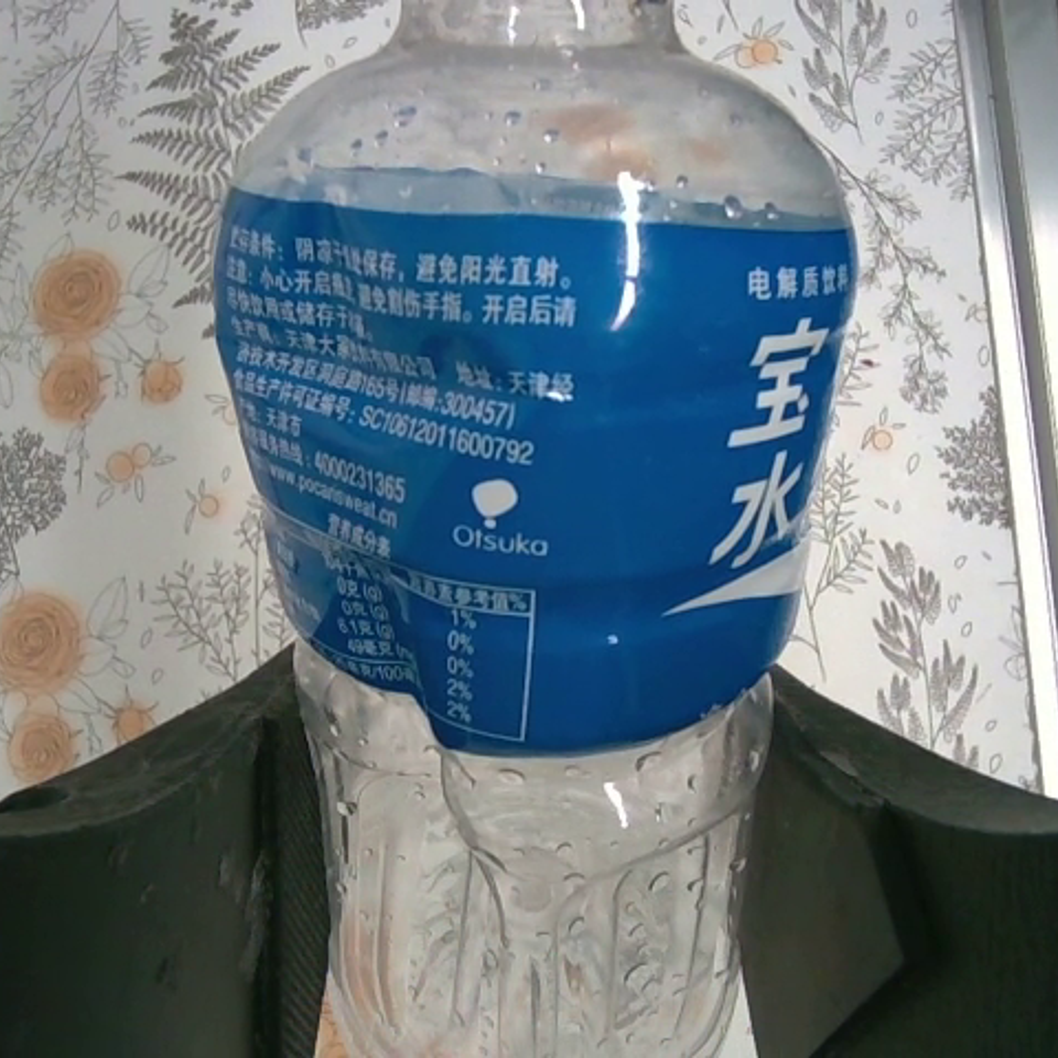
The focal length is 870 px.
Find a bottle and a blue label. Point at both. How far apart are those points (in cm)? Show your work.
Bottle: at (534, 281), depth ≈ 6.1 cm
Blue label: at (534, 435), depth ≈ 6.5 cm
Gap across the image ≈ 1.0 cm
Depth gap = 6.5 − 6.1 = 0.4 cm
Straight-line distance = √(gap across the image² + depth gap²) = √(1.0² + 0.4²) = 1.1 cm
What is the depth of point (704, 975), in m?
0.10
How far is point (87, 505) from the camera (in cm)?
35.0
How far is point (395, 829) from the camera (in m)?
0.10
